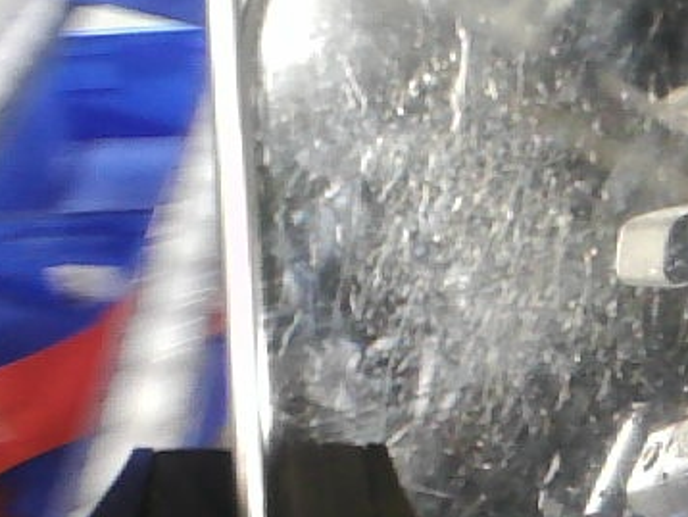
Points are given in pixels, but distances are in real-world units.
How far would I have to move to get from the point at <391, 102> to the point at <452, 333> in a straight line? Reply in plain English.
Answer:
Straight-line distance, the point at <391, 102> to the point at <452, 333>: 4.2 cm.
Could you estimate how far the point at <391, 102> is from the camera? Reply in plain English.
Answer:
Along the camera's viewing axis, the point at <391, 102> is 16.9 cm out.
How far away does the point at <364, 360> sit from the point where this was shot? Reply in plain English.
Answer:
Along the camera's viewing axis, the point at <364, 360> is 16.4 cm out.
Tell me how far into the scene the point at <512, 275> sits, measured from the camera. Reply in plain English.
Answer:
From the viewpoint of this photo, the point at <512, 275> is 17.5 cm away.
How much further from the lens than the point at <246, 362> is the point at <446, 458>? Reply in plain English.
Answer:
Taking the point at <246, 362> as the reference, the point at <446, 458> is farther away by 4.5 cm.
What's the depth of the point at <177, 350> in this frame? Reply in plain English.
Answer:
The point at <177, 350> appears at a camera distance of 40.1 cm.
Compute the norm of the vector from the point at <364, 360> to the point at <246, 362>. Reply in plain English.
Answer:
Between the point at <364, 360> and the point at <246, 362>, the distance is 4.4 cm.
please estimate depth for the point at <452, 333>
Reply in plain English.
Answer:
Looking through the camera, the point at <452, 333> is about 17.1 cm away.
